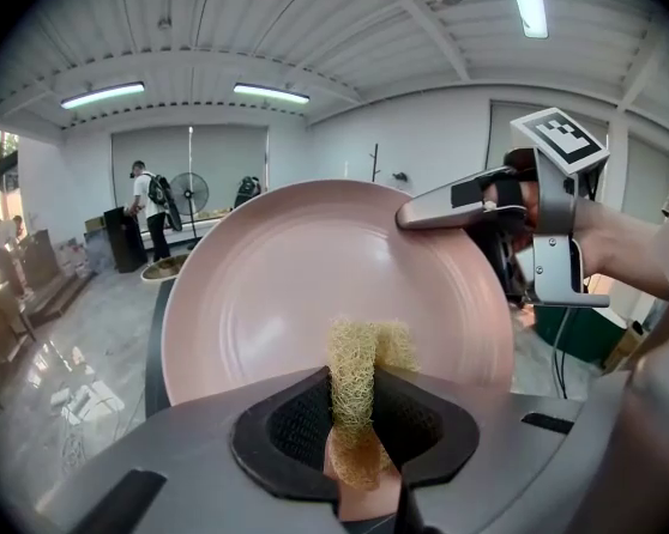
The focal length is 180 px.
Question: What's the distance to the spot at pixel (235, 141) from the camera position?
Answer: 3.476 meters.

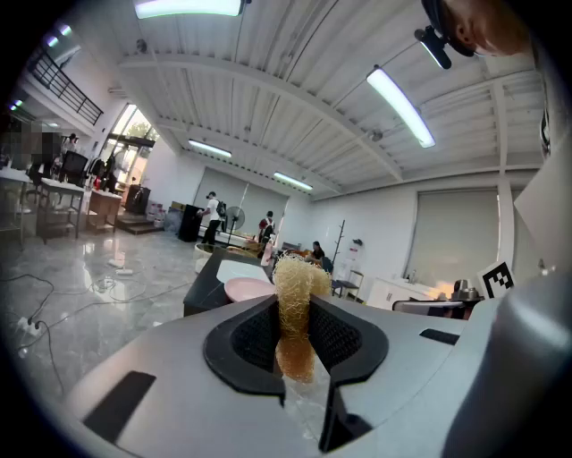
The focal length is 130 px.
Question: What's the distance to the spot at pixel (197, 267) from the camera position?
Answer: 1.914 meters.

